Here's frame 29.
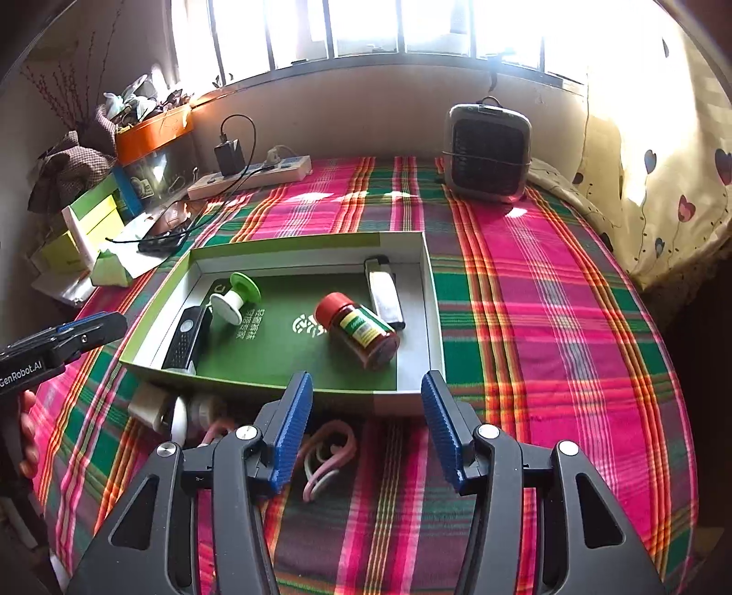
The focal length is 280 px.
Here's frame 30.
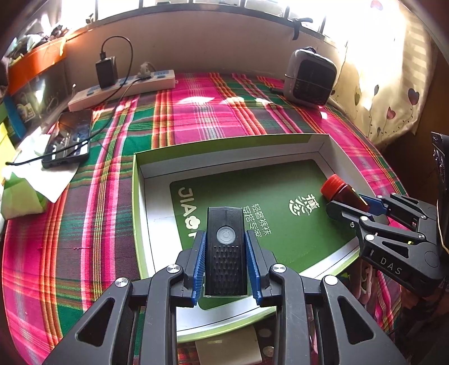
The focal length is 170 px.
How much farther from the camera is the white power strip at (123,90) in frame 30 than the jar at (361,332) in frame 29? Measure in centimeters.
9.9 centimetres
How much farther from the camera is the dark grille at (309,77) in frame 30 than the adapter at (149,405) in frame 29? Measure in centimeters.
12.5 centimetres
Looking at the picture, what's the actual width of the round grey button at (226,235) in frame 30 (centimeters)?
1.3 centimetres
